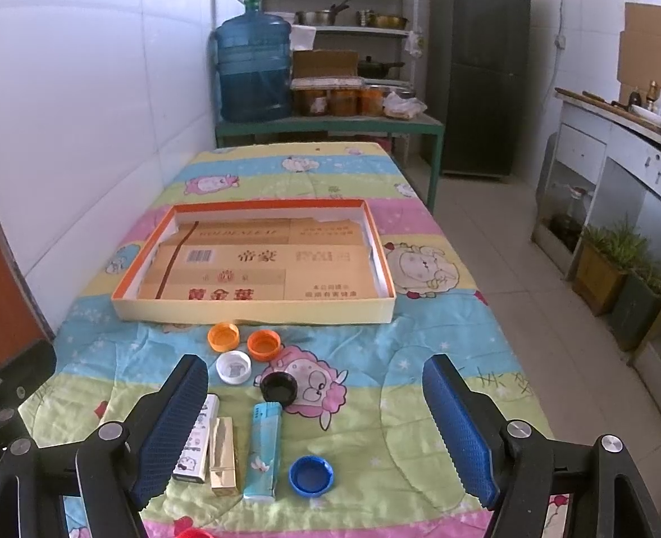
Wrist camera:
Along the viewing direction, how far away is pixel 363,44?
2.021 m
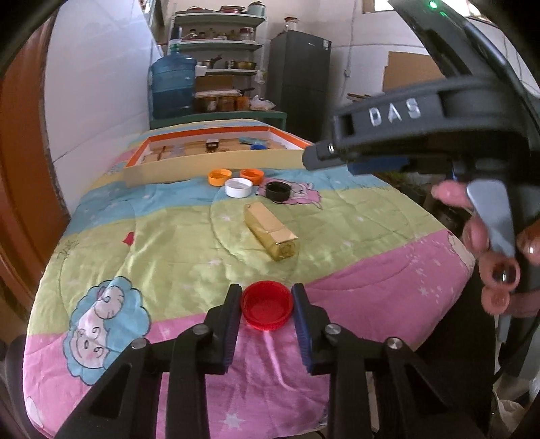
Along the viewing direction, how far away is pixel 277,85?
1.784 m
